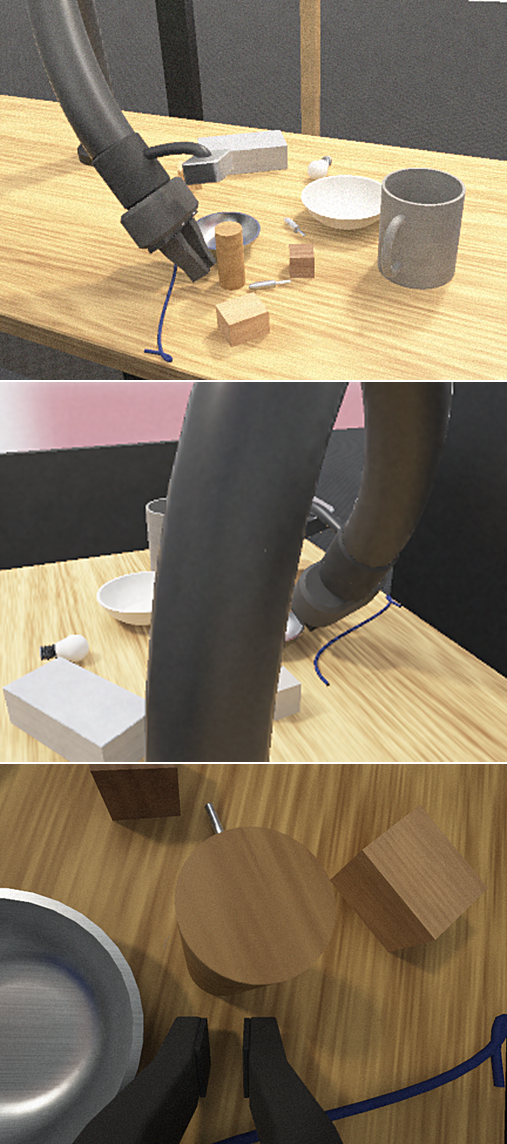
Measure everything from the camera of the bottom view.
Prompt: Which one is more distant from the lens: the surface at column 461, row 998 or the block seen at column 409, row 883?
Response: The surface at column 461, row 998 is farther.

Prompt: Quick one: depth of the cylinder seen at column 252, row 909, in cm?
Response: Roughly 5.5 cm.

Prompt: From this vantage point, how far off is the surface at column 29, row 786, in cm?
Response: Somewhere near 12.2 cm.

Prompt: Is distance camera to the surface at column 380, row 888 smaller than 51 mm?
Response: no

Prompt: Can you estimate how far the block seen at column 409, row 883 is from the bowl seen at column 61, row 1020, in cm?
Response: Around 13.5 cm.

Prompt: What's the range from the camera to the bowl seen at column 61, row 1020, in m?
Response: 0.107 m.

